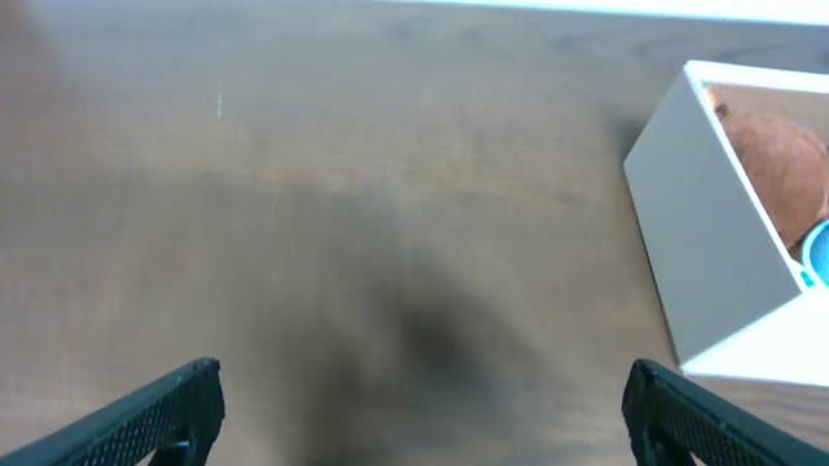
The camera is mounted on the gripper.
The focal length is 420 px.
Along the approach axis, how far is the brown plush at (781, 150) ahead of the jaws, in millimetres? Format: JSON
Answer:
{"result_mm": 186}
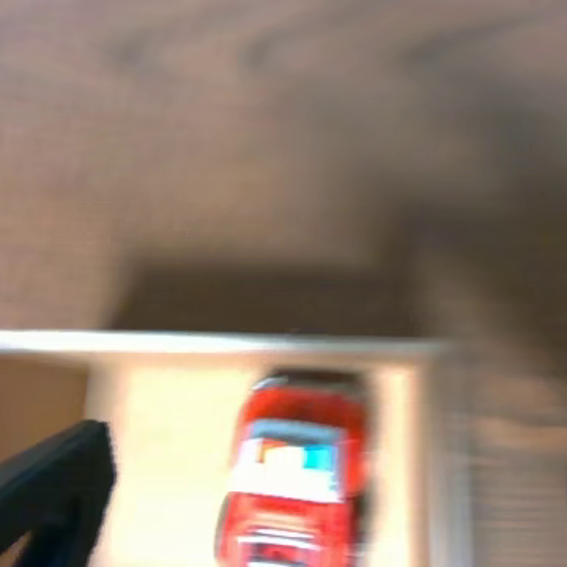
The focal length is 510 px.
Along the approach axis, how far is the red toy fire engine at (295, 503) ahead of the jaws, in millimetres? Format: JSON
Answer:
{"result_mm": 70}
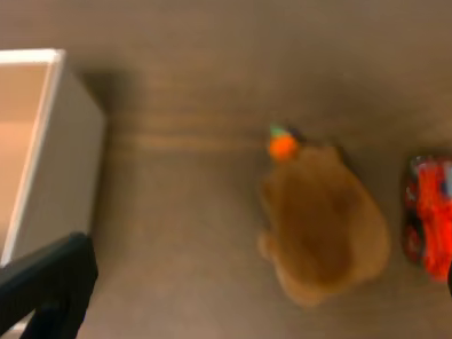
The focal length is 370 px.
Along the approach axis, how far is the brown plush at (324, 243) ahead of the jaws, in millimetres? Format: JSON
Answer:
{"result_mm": 138}
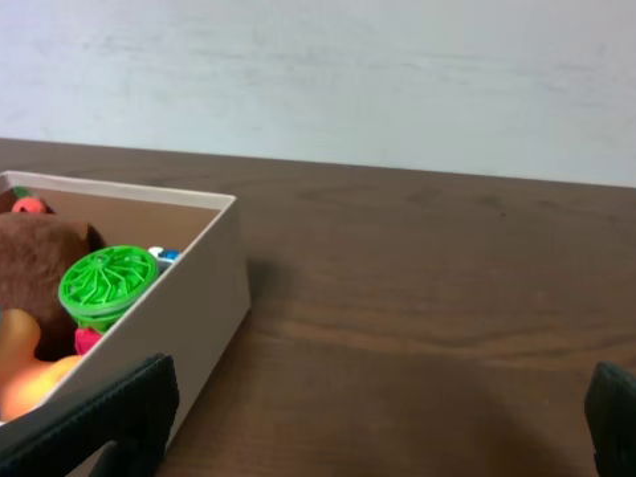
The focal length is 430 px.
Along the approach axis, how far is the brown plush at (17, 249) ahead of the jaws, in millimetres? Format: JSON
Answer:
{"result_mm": 159}
